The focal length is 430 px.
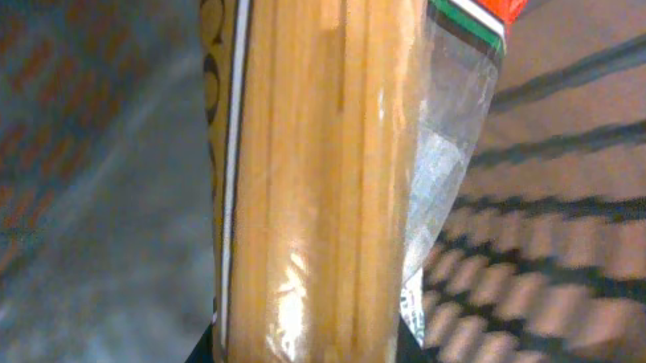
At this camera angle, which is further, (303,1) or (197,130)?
(197,130)

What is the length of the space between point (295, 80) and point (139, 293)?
0.280m

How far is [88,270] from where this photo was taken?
0.285 metres

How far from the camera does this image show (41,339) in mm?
280

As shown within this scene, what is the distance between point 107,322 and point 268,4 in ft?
0.969

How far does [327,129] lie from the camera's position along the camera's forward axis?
5.6 cm

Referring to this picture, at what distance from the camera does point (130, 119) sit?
0.290m

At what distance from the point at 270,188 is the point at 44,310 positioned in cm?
29.9

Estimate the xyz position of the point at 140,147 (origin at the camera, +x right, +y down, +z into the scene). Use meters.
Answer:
(-0.126, -0.023, 0.293)

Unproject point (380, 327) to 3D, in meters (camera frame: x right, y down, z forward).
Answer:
(0.008, 0.021, 0.062)

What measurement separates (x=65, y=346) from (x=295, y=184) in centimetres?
30.4

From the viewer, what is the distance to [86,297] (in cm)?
28.5

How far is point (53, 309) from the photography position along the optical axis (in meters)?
0.281

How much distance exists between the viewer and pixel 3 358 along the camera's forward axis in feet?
0.907

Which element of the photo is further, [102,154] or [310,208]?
[102,154]

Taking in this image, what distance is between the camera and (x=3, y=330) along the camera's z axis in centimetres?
27.6

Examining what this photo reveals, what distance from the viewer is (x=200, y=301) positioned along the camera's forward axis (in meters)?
0.297

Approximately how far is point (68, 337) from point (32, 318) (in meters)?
0.026

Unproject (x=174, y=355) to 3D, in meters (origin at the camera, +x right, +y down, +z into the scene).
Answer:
(-0.102, 0.119, 0.294)

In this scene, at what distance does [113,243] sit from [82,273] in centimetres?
2.8
